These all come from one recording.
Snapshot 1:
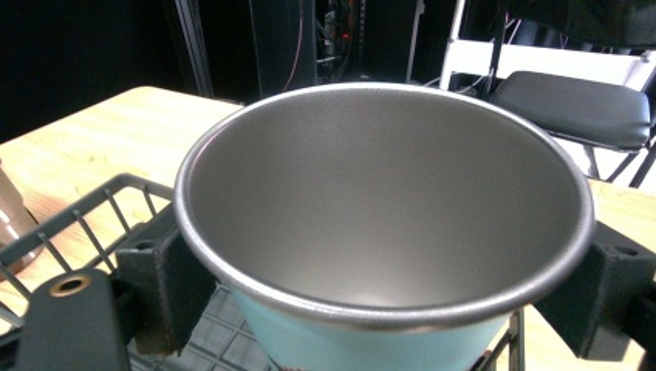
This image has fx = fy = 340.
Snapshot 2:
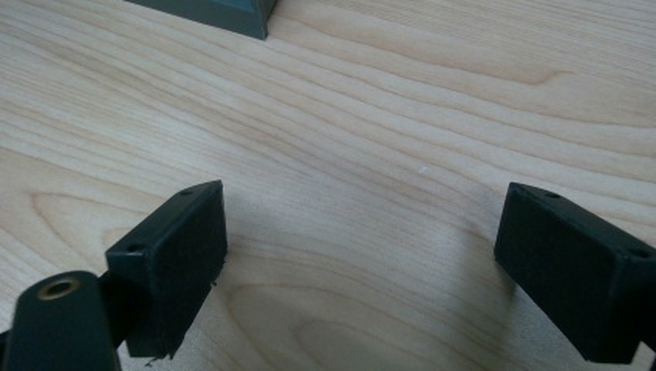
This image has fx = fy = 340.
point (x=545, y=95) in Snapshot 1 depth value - 3 feet.
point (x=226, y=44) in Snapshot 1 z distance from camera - 5 feet.
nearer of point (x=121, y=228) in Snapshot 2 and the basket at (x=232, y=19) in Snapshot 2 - Point (x=121, y=228) in Snapshot 2.
